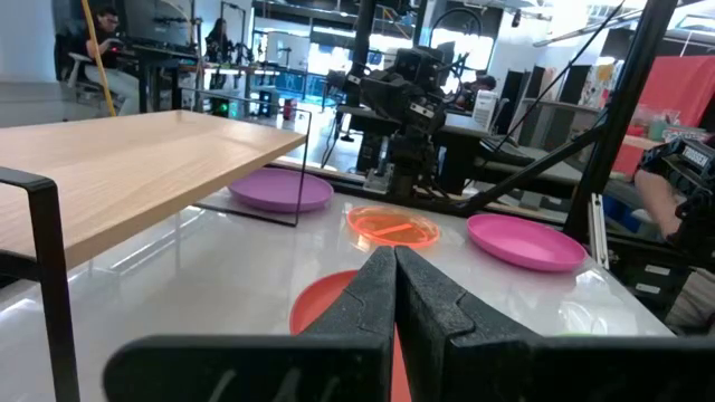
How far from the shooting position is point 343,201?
2.369 ft

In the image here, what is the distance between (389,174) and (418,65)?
321 millimetres

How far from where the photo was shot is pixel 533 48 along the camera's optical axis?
4.02m

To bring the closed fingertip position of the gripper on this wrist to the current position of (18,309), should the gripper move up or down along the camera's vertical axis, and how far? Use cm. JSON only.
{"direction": "down", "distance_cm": 7.4}

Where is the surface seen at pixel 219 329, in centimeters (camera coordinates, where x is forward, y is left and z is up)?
(33.5, 13.1, -11.6)

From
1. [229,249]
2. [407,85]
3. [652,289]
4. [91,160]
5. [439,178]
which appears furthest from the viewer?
[439,178]

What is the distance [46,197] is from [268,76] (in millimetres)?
4545

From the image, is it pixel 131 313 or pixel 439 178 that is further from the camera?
pixel 439 178

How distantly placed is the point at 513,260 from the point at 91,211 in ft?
1.78

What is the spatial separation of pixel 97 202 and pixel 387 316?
0.21m

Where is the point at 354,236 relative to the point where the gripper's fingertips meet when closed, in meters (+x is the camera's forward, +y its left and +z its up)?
(0.469, 0.019, -0.031)

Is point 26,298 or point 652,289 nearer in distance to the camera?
point 26,298

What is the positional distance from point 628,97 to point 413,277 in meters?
0.78

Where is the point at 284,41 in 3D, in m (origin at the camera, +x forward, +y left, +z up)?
(4.218, 0.890, 1.913)

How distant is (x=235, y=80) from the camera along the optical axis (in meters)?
4.36

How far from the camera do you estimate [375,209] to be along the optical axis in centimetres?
68.5

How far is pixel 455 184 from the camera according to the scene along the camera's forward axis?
1.12 meters

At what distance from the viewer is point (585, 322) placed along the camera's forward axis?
17.68 inches

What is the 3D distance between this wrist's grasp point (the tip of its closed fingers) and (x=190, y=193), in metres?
0.19

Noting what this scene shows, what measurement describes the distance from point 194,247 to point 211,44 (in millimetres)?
4596

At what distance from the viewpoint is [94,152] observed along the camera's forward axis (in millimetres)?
291

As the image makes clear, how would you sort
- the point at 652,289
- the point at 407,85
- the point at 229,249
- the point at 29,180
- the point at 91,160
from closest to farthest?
the point at 29,180
the point at 91,160
the point at 229,249
the point at 407,85
the point at 652,289

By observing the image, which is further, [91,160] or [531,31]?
[531,31]

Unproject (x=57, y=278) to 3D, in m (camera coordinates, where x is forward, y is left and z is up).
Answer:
(0.155, 0.132, -0.032)

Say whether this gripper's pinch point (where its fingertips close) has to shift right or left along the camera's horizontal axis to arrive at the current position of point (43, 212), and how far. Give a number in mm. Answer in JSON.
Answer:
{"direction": "left", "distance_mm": 136}

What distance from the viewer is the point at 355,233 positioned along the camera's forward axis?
588mm

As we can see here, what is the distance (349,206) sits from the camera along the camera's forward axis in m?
0.71
